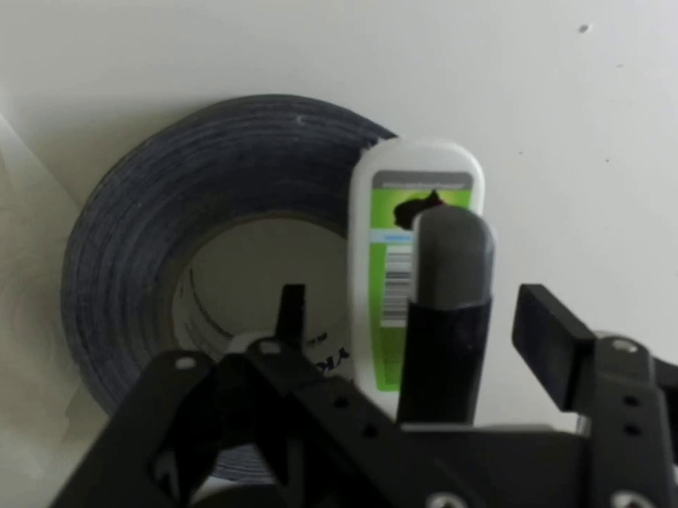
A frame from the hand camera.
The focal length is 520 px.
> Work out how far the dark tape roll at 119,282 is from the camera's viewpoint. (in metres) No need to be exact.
0.18
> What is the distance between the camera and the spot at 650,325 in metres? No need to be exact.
0.27
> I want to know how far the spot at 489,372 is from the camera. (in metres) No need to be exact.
0.26
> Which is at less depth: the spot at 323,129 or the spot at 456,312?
spot at 456,312
